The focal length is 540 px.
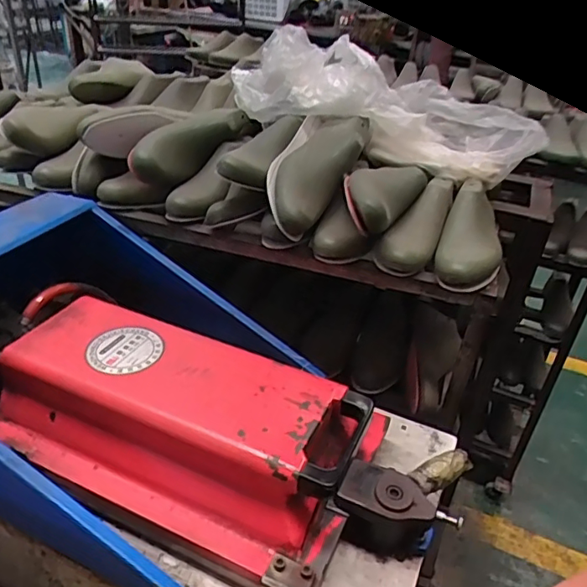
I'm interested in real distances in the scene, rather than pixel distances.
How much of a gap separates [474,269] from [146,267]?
0.525 meters

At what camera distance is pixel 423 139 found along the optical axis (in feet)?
3.100

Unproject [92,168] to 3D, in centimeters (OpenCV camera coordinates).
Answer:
(-34.1, -21.2, 91.8)

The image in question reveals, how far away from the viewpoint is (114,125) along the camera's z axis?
2.951 ft

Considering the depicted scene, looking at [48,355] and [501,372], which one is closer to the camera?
[48,355]

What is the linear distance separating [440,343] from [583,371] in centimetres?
168.1

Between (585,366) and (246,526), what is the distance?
2.285 meters

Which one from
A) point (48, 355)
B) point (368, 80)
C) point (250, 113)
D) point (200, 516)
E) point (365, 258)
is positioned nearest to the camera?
point (200, 516)

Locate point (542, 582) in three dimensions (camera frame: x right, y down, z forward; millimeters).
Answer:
(727, 845, 1581)

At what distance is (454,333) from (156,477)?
668 mm

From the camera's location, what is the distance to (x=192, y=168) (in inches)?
36.72

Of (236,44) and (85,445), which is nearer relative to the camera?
(85,445)

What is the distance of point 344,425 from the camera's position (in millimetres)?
700

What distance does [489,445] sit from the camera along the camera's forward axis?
1733 mm

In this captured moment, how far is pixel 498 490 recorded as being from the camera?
174.6 cm

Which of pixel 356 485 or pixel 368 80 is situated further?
pixel 368 80

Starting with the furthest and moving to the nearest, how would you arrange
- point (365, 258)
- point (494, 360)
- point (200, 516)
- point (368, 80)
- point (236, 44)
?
point (236, 44)
point (494, 360)
point (368, 80)
point (365, 258)
point (200, 516)

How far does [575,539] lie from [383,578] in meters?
1.382

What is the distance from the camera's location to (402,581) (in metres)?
0.613

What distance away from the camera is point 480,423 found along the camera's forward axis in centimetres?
169.5

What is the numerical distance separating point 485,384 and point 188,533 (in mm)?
1243

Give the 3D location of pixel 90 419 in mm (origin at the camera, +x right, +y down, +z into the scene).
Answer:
(-251, 157, 671)

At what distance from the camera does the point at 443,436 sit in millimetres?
808
